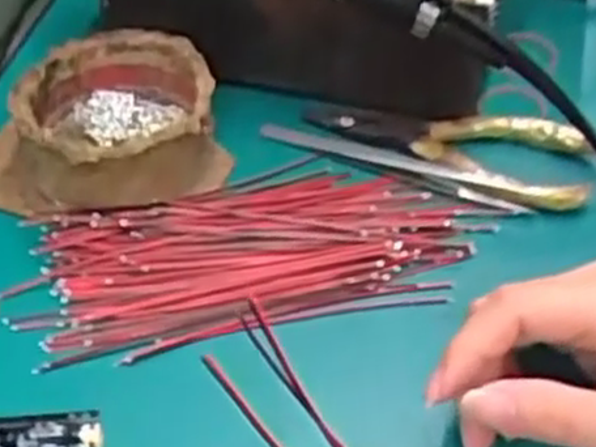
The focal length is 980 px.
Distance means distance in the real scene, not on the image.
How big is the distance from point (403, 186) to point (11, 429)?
19.5 centimetres

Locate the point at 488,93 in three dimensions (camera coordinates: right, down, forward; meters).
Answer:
(0.092, -0.063, 0.480)

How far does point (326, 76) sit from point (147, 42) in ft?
0.28

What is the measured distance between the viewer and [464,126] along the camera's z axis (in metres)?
0.46

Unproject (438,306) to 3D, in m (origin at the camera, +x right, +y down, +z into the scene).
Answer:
(0.056, 0.033, 0.396)

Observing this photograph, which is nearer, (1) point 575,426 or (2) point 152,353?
(1) point 575,426

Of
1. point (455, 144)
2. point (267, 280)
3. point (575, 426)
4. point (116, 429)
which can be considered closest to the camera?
point (575, 426)

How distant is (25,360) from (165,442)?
0.07m

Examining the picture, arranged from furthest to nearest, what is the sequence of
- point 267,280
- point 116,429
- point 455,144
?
point 455,144, point 267,280, point 116,429

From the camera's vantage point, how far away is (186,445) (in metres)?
0.35

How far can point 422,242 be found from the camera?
41.2 centimetres

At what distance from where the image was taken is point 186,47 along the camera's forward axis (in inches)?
17.33

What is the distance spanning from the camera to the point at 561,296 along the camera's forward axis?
319mm

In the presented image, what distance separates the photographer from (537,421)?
31.3cm

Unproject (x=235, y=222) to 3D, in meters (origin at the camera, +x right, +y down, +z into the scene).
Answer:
(-0.026, 0.000, 0.413)

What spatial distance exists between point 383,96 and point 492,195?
7.0 centimetres

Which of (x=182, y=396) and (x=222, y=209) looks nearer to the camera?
(x=182, y=396)

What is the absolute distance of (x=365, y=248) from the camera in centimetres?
40.6

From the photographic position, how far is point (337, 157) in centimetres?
44.8

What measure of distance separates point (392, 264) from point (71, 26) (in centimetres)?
24.6

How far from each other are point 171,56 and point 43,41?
12.1cm

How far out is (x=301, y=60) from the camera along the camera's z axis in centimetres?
45.7
